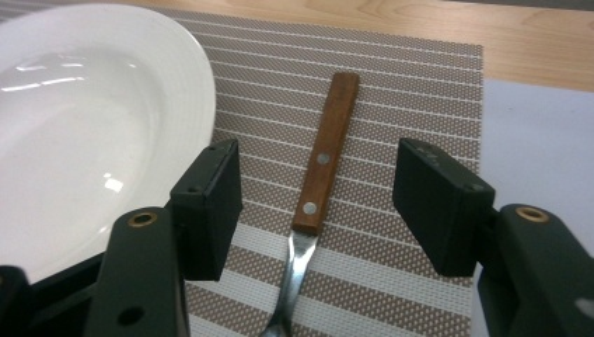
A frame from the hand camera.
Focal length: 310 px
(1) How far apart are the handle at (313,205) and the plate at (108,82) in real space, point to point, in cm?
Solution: Just about 15.4 centimeters.
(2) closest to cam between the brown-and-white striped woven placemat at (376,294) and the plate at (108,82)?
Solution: the brown-and-white striped woven placemat
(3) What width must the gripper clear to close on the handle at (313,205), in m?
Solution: I'd estimate 0.013 meters.
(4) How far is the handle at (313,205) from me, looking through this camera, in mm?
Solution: 144 millimeters or so.
